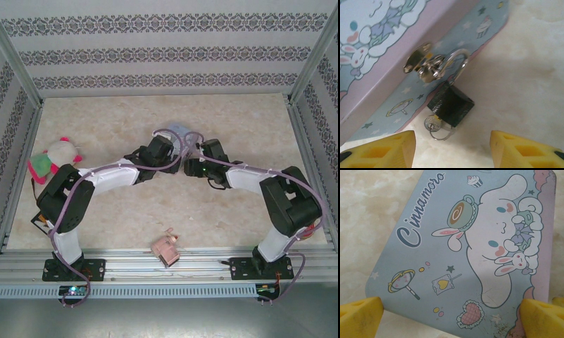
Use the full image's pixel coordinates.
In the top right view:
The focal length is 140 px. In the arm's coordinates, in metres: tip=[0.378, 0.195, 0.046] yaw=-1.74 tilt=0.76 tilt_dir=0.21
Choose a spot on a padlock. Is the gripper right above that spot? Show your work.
Padlock: pixel (451, 104)
Spot straight below the gripper: (465, 133)
Gap right in the image ≈ -0.005 m
Gap up in the image ≈ 0.023 m
Image right, in the arm's axes = (cos(yaw), sin(yaw)) = (cos(-1.74), sin(-1.74)) = (-0.168, -0.986)
Image up, in the arm's axes = (-sin(yaw), cos(yaw)) = (0.986, -0.168)
Move = gap right × image right + gap up × image up = -0.005 × (-0.168, -0.986) + 0.023 × (0.986, -0.168) = (0.024, 0.001) m
Target = tip + move = (0.378, 0.195) + (0.024, 0.001) = (0.402, 0.196) m
Distance to move = √(0.024² + 0.001²) = 0.024 m
Lined up (within 0.02 m)? 0.024 ≥ 0.02, so no
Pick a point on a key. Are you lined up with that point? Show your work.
Key: pixel (431, 122)
Spot straight below the gripper: (465, 133)
Gap right in the image ≈ -0.033 m
Gap up in the image ≈ 0.009 m
Image right, in the arm's axes = (cos(yaw), sin(yaw)) = (cos(-1.74), sin(-1.74)) = (-0.168, -0.986)
Image up, in the arm's axes = (-sin(yaw), cos(yaw)) = (0.986, -0.168)
Move = gap right × image right + gap up × image up = -0.033 × (-0.168, -0.986) + 0.009 × (0.986, -0.168) = (0.014, 0.031) m
Target = tip + move = (0.378, 0.195) + (0.014, 0.031) = (0.392, 0.226) m
Distance to move = √(0.014² + 0.031²) = 0.034 m
Lined up (within 0.02 m)? 0.034 ≥ 0.02, so no
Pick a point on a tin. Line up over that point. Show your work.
Tin: pixel (378, 31)
Spot straight below the gripper: (465, 133)
Gap right in the image ≈ -0.027 m
Gap up in the image ≈ 0.058 m
Image right, in the arm's axes = (cos(yaw), sin(yaw)) = (cos(-1.74), sin(-1.74)) = (-0.168, -0.986)
Image up, in the arm's axes = (-sin(yaw), cos(yaw)) = (0.986, -0.168)
Move = gap right × image right + gap up × image up = -0.027 × (-0.168, -0.986) + 0.058 × (0.986, -0.168) = (0.062, 0.017) m
Target = tip + move = (0.378, 0.195) + (0.062, 0.017) = (0.440, 0.212) m
Distance to move = √(0.062² + 0.017²) = 0.064 m
Lined up to begin with (within 0.02 m)? 0.064 ≥ 0.02, so no
